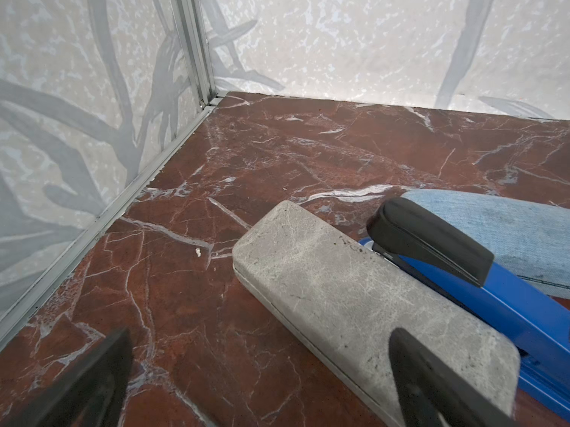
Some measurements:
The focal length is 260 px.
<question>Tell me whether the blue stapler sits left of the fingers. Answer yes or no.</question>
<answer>No</answer>
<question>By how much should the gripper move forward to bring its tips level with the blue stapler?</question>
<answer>1.5 centimeters</answer>
